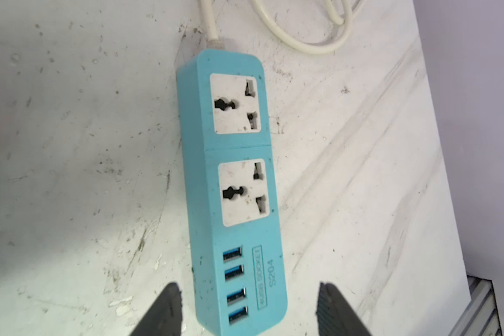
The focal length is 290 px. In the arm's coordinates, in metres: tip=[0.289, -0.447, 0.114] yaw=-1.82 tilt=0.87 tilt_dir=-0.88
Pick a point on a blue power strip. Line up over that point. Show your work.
Blue power strip: pixel (237, 253)
Going straight down, the gripper lands at: (159, 257)
Error right in the picture ≈ 0.036 m
Error up in the picture ≈ 0.002 m
Picture right, in the arm's axes = (cos(yaw), sin(yaw)) = (cos(-1.82), sin(-1.82)) = (-0.247, -0.969)
Picture up, in the arm's axes = (-sin(yaw), cos(yaw)) = (0.969, -0.247)
Move = error right × picture right + error up × picture up = 0.036 × (-0.247, -0.969) + 0.002 × (0.969, -0.247) = (-0.007, -0.035) m
Goal = tip + move = (0.289, -0.447) + (-0.007, -0.035) = (0.282, -0.482) m
Length of the move = √((-0.007)² + (-0.035)²) = 0.036 m
Lined up before the move (within 0.02 m)? 0.036 ≥ 0.02, so no
